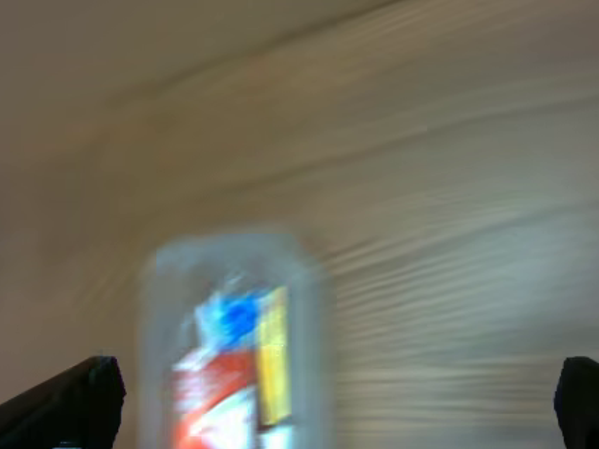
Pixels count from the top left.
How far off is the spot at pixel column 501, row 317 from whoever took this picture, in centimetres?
approx. 37.5 centimetres

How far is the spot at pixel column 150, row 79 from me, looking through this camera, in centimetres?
approx. 60.6 centimetres

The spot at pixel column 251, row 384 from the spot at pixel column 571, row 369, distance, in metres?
approx. 0.358 metres

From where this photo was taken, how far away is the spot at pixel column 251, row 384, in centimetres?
approx. 41.3 centimetres

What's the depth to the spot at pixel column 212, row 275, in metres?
approx. 0.503 metres

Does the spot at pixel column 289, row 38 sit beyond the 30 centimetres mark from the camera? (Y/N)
Y

